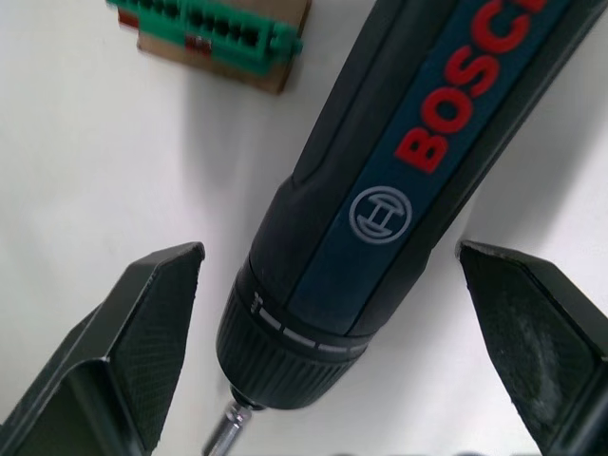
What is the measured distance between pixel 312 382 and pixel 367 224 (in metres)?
0.049

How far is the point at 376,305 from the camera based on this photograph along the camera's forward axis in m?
0.087

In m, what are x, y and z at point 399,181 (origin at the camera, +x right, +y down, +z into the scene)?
(0.018, -0.009, 0.072)

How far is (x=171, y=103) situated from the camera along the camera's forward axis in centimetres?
11.6

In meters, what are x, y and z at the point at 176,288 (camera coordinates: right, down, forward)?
(-0.028, 0.014, 0.081)

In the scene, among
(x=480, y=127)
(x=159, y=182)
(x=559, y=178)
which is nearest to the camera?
(x=480, y=127)

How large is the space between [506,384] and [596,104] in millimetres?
67

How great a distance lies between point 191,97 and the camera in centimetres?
11.3

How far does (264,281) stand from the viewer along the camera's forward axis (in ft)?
0.291

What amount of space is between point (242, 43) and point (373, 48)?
37 millimetres

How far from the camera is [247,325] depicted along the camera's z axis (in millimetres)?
94

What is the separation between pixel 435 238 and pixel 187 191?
0.085 m

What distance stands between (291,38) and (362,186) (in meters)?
0.045

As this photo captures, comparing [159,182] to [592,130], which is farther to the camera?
[159,182]

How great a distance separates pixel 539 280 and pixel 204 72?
0.334 ft

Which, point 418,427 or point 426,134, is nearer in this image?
point 426,134

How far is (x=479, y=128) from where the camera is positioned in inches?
2.64

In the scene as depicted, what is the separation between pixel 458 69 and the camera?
0.211ft

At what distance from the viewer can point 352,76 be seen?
0.233 feet

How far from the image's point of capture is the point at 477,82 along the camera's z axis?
6.5 cm

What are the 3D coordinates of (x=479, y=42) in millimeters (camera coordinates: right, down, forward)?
(30, -32, 62)

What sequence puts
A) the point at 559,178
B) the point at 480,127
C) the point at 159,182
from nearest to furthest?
the point at 480,127 → the point at 559,178 → the point at 159,182
